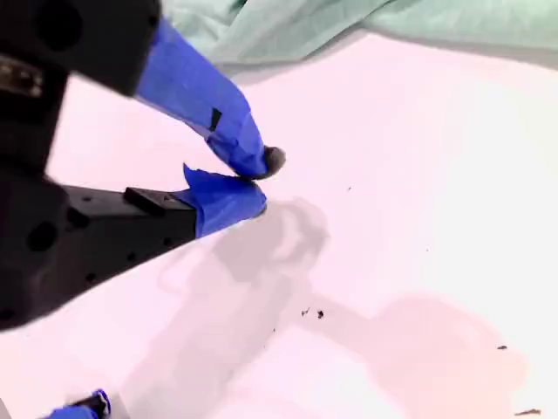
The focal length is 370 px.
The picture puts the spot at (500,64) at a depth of 14.5 centimeters.
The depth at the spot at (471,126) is 14.7 centimeters.
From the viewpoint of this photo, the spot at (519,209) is 13.6 centimeters away.
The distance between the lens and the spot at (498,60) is 14.5 centimeters.
